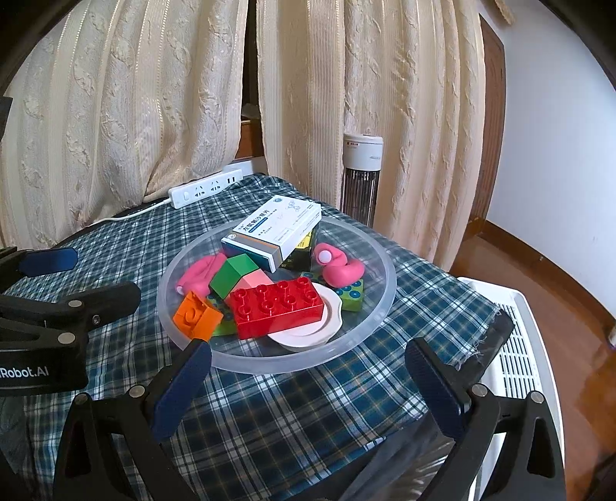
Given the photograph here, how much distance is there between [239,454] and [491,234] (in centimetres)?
264.3

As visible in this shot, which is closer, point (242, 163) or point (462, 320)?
point (462, 320)

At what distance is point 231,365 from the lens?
0.13 meters

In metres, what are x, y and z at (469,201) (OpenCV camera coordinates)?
(0.909, -0.395, 1.084)

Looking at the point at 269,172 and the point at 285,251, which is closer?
the point at 285,251

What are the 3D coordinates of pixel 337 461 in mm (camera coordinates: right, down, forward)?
(16, 112, 107)

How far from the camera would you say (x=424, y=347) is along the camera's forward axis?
0.09 meters

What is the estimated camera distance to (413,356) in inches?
3.79

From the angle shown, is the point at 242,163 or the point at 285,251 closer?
the point at 285,251

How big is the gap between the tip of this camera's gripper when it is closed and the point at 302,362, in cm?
1.8

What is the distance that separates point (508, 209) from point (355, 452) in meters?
2.52

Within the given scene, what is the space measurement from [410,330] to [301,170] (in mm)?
548

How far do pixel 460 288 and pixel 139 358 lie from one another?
12.91 inches

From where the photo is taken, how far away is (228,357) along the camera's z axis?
0.431 ft

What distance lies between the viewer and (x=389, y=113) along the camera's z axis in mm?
669

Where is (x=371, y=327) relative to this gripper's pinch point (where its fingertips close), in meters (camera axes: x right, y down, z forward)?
(0.041, 0.002, 0.025)

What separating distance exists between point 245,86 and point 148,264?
56.9 cm

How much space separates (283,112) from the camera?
21.11 inches

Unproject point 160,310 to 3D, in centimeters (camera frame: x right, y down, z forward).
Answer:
(-12.2, 3.2, 16.6)

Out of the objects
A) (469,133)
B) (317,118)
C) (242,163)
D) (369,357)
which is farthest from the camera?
(469,133)

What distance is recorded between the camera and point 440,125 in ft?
2.56

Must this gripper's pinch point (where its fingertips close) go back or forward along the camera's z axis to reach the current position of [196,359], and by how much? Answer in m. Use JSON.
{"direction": "back", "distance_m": 0.039}

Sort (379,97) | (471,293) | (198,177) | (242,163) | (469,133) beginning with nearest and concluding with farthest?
1. (471,293)
2. (198,177)
3. (242,163)
4. (379,97)
5. (469,133)

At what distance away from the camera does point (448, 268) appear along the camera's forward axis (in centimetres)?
134.5

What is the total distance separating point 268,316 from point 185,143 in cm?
53.9

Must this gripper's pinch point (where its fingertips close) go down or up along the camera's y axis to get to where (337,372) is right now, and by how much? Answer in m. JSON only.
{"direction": "down", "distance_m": 0.037}

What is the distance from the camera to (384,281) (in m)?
0.20
